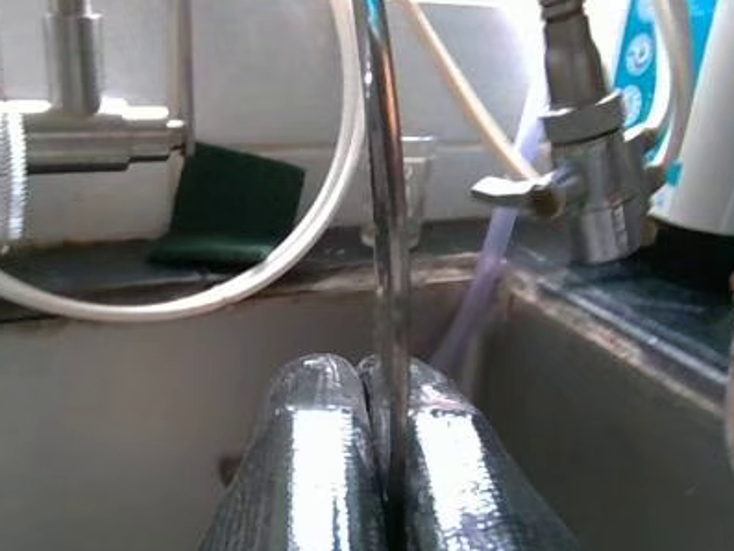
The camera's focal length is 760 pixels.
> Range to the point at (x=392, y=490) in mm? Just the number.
72
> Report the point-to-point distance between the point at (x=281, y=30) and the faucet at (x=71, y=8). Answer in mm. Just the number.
115
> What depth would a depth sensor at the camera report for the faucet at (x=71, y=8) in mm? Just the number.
296
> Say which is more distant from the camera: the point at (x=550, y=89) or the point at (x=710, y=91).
point at (x=710, y=91)
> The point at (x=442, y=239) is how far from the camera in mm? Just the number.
424
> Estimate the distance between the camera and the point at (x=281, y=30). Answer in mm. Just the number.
381
